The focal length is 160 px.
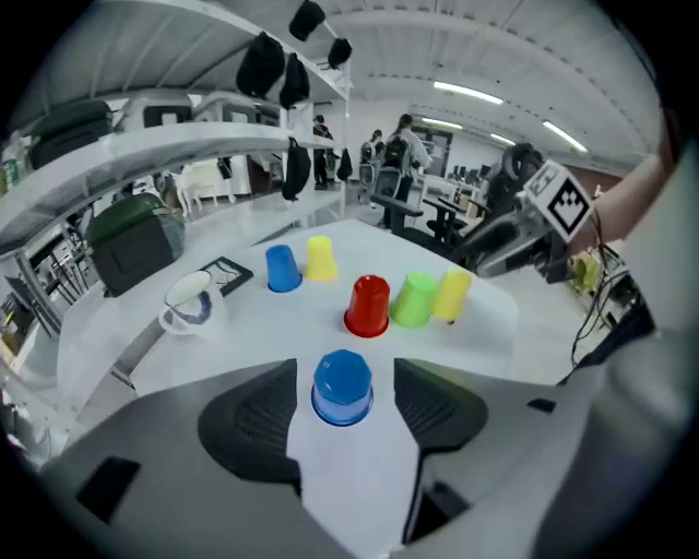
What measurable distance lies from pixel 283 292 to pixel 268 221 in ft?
1.691

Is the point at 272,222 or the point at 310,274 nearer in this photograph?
the point at 310,274

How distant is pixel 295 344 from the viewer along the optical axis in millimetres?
226

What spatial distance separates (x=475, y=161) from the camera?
3552 mm

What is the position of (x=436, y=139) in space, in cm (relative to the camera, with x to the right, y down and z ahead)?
(277.0, -443.9, 388.5)

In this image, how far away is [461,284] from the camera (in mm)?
236

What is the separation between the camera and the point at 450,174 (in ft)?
14.215

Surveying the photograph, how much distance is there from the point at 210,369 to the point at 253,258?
11.73 inches

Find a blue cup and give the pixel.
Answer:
(341,385)

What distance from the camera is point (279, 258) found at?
0.913 feet

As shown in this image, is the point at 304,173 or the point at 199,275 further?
the point at 304,173

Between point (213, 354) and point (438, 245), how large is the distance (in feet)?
3.833

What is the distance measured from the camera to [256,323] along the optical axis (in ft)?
0.818

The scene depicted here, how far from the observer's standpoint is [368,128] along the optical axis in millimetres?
3387

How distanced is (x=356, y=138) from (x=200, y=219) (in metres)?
4.612

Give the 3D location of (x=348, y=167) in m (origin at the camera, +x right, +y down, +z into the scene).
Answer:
(0.004, -0.969, 1.262)

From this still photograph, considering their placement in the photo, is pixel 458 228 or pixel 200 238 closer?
pixel 200 238

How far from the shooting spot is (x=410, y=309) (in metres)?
0.240
